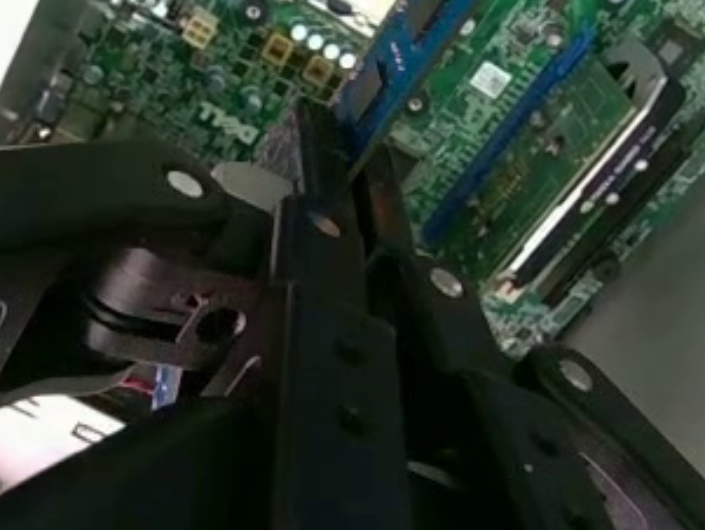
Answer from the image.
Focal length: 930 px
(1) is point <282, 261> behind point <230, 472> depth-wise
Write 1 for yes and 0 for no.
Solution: 1
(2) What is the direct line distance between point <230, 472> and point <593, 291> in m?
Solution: 0.363 m.
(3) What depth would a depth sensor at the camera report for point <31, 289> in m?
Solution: 0.094 m.
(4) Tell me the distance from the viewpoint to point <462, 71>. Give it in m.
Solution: 0.370 m.
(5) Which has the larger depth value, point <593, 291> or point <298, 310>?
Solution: Point <593, 291>.
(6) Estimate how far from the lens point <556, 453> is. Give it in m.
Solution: 0.096 m.
